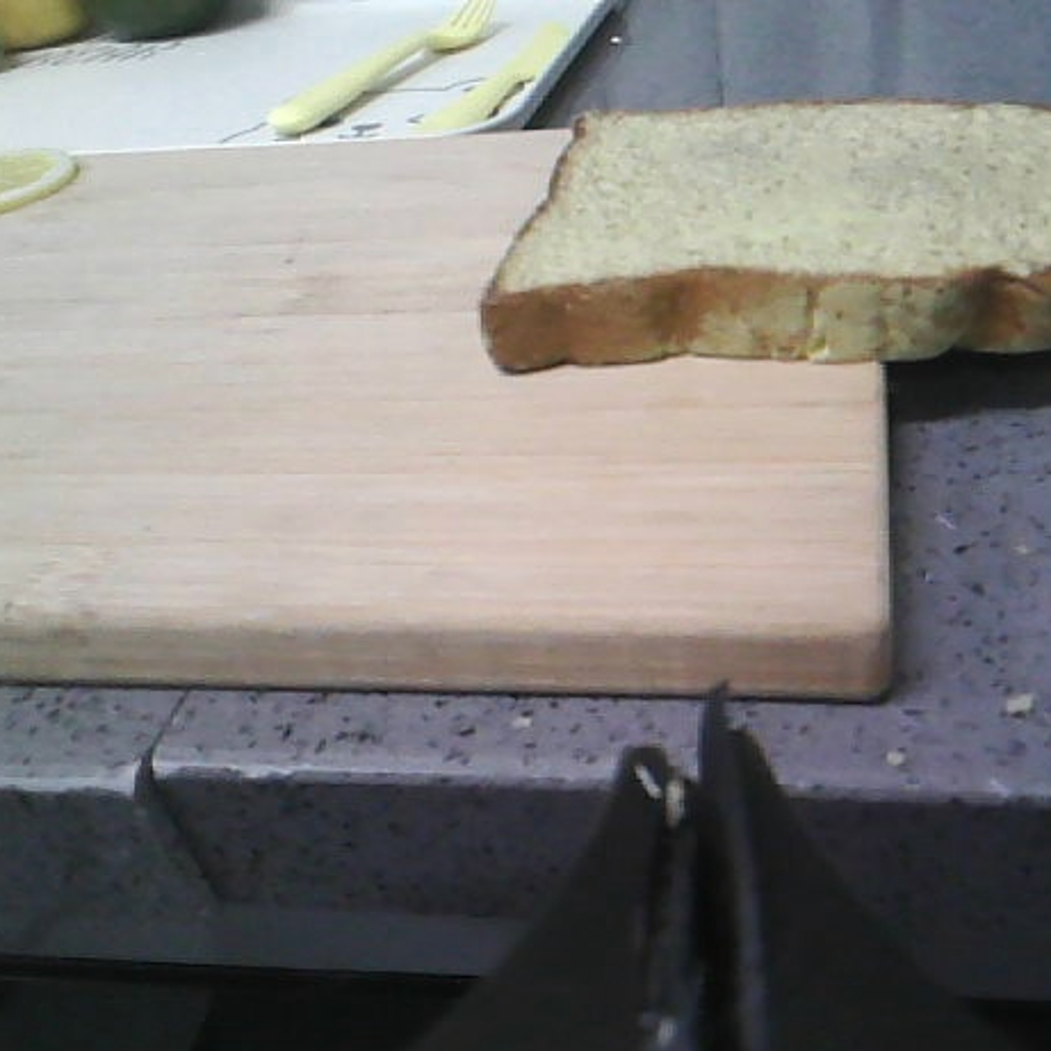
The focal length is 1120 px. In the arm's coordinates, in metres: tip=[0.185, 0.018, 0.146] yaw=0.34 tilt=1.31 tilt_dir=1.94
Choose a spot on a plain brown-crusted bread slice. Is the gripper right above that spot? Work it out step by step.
Plain brown-crusted bread slice: pixel (787, 229)
Where the gripper would land: (734, 1031)
Gap right in the picture: about 0.023 m
Gap up in the picture: about 0.164 m
Picture right, in the arm's axes = (cos(yaw), sin(yaw)) = (cos(0.34), sin(0.34)) = (0.943, 0.333)
Picture up, in the arm's axes = (-sin(yaw), cos(yaw)) = (-0.333, 0.943)
Move = gap right * picture right + gap up * picture up = 0.023 * (0.943, 0.333) + 0.164 * (-0.333, 0.943) = (-0.033, 0.162) m
New position = tip + move = (0.185, 0.018) + (-0.033, 0.162) = (0.152, 0.180) m
Length of the move = sqrt((-0.033)^2 + 0.162^2) = 0.165 m
Lined up (within 0.02 m)? 0.165 >= 0.02, so no
